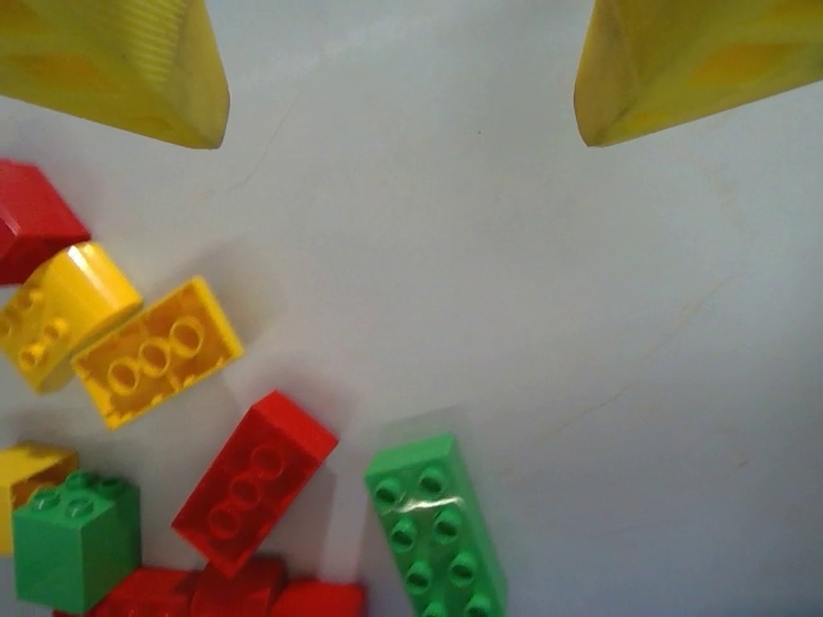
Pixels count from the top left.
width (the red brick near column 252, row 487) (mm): 32
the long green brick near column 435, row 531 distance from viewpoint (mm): 167
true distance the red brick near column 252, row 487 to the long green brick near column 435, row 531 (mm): 68
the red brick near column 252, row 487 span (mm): 67
